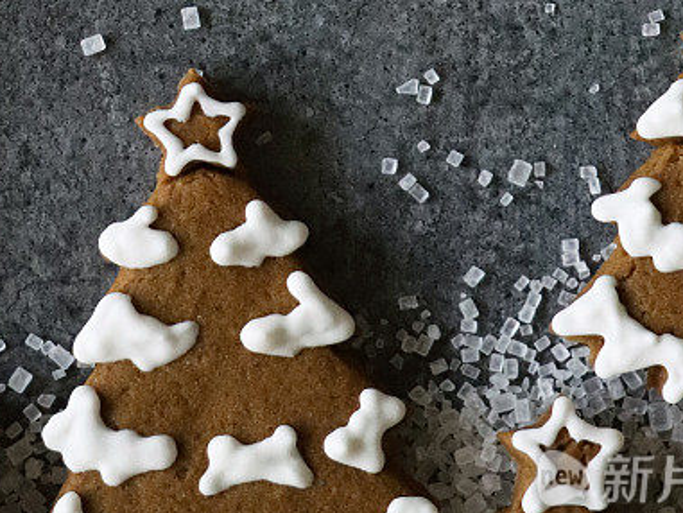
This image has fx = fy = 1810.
For this image, determine the depth of the gingerbread christmas tree cookie at <224, 417>.
Approximately 12.3 inches.
In three-dimensional space, how far apart are the star-shaped icing outline at <549, 469> and the gingerbread christmas tree cookie at <224, 417>?
Approximately 2.2 inches.
What's the z-distance of the star-shaped icing outline at <549, 469> from the camera?
Approximately 12.2 inches.
please estimate depth for pixel <79, 269>
Approximately 12.7 inches.
What is the depth value of pixel <475, 4>?
Approximately 12.6 inches.
30 inches: is pixel <18, 248> farther than that from the camera? Return a boolean.
False
